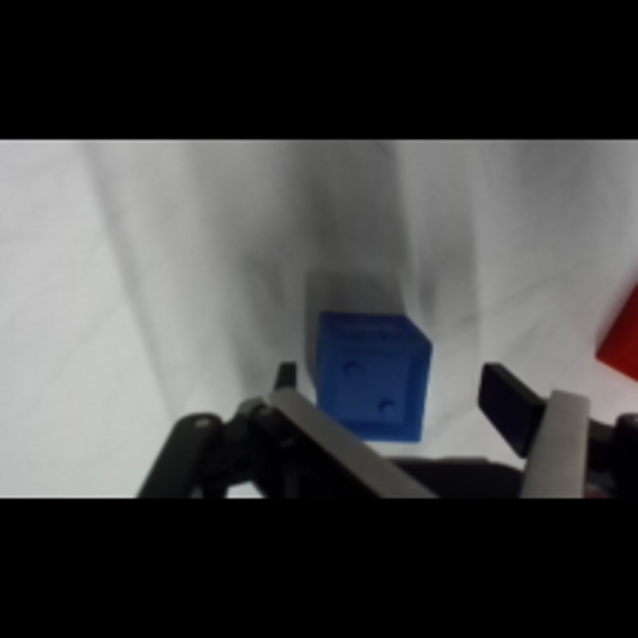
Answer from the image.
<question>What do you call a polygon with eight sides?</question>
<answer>A polygon with eight sides is called an octagon.</answer>
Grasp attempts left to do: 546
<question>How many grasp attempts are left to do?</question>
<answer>There are 546 grasp attempts left to do.</answer>
<question>How far into the scene is the blue cube seen at (374, 374), counting from the camera?</question>
<answer>The blue cube seen at (374, 374) lies at roughly 175 millimetres from the camera.</answer>
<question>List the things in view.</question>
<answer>Blue block, part of a red object, gripper fingers, white surface</answer>
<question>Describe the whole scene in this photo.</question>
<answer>A blue block with two small round marks on its face sits on a white, slightly creased surface between the two fingers of a black and grey gripper. Part of a red object shows at the right edge, and soft shadows fall across the surface. Black bars fill the top and bottom of the image.</answer>
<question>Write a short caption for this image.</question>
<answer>Gripper reaching toward a blue block</answer>
